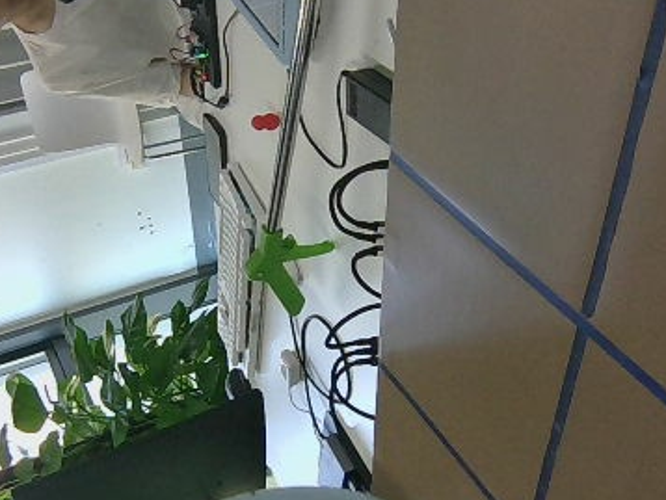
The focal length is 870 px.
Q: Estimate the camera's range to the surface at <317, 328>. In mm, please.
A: 1206 millimeters
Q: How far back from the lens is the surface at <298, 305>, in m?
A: 1.104 meters
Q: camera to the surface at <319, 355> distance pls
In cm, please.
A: 122.7 centimeters
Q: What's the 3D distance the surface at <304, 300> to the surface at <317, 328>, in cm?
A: 10.9 centimeters
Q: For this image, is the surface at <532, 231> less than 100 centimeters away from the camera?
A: yes
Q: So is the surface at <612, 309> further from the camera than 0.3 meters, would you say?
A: yes
